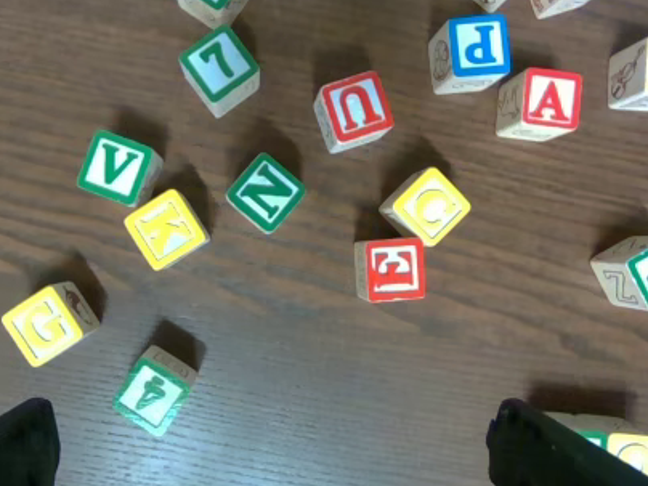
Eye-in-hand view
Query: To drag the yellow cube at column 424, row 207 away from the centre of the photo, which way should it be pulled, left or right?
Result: right
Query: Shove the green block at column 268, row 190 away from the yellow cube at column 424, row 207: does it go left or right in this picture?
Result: left
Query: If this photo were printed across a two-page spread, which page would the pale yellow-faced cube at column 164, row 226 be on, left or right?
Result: left
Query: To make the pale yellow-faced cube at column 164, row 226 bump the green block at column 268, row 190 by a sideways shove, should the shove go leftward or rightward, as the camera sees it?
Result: rightward
